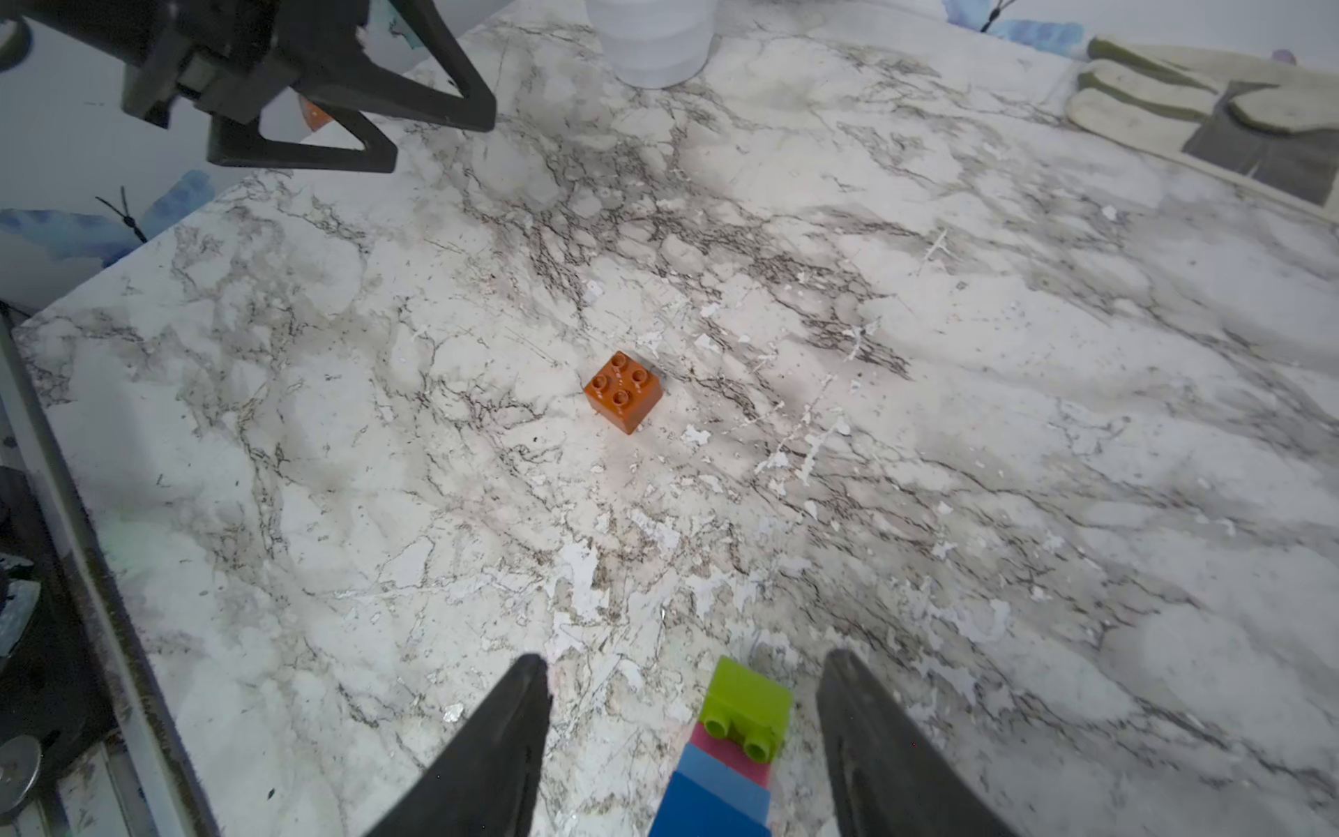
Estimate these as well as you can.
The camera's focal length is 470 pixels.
Depth check: which is nearer the camera, the lime green brick at (746,707) or the orange square brick at (625,390)?
Answer:
The lime green brick.
Would a ruler show the orange square brick at (625,390) as wider than 8.7 cm?
Answer:
No.
Set the gripper width for the lime green brick at (746,707): how wide is it, in centimetres?
Answer:
3.2 cm.
